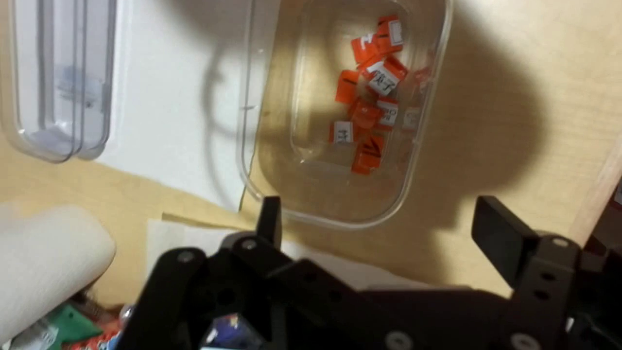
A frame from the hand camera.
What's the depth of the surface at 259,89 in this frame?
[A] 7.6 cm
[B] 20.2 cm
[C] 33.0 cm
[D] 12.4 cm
[C]
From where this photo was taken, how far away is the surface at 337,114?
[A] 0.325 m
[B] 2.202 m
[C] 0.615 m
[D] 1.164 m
[A]
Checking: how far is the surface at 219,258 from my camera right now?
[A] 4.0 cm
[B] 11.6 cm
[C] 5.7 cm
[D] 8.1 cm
[B]
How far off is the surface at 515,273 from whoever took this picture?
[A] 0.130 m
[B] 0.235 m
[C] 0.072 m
[A]
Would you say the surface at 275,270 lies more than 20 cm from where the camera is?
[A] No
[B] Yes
[A]
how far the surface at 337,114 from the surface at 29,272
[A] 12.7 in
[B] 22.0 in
[A]
